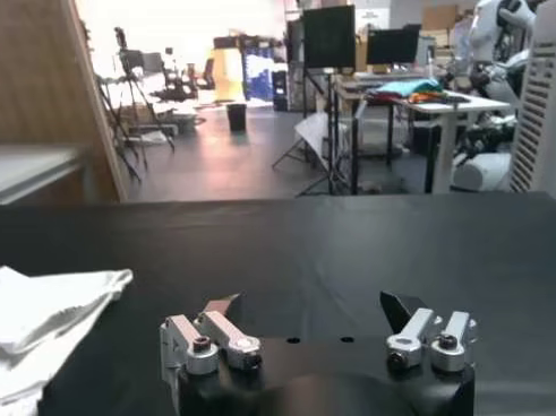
Can you tell me which is farther away, the shirt seen at <22, 311> or the point at <376, 66>? Use a full sentence. Answer: Between the shirt seen at <22, 311> and the point at <376, 66>, the more distant from the lens is the point at <376, 66>.
At what distance from the camera does the point at <493, 50> appear? [m] Use a full sentence. Answer: From the viewpoint of this photo, the point at <493, 50> is 2.39m away.
Could you estimate how far the point at <493, 172> is from the camera? [m] Use a full sentence. Answer: The point at <493, 172> is at a depth of 2.52m.
